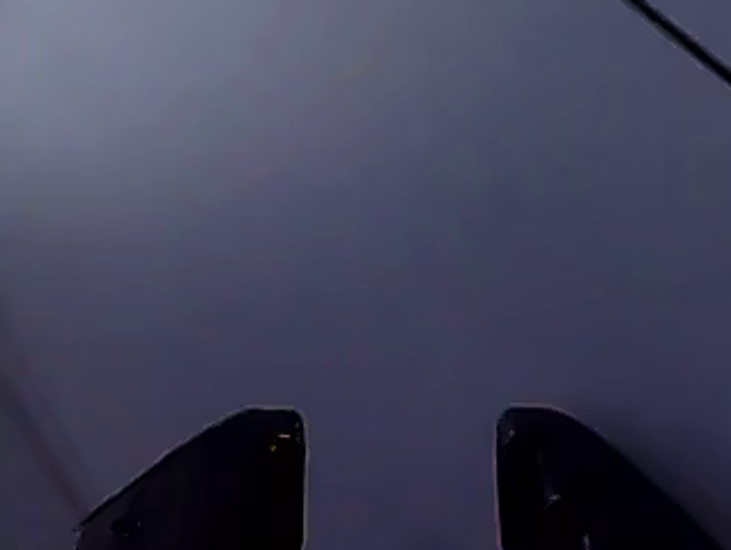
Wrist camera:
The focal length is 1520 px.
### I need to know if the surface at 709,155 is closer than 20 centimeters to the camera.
Yes

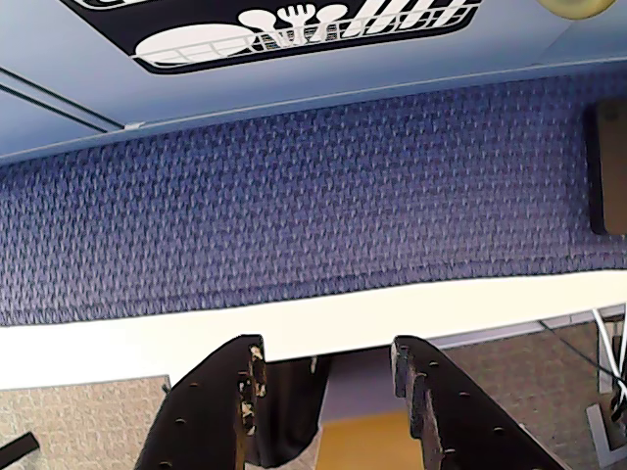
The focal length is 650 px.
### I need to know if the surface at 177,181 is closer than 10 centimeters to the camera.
No

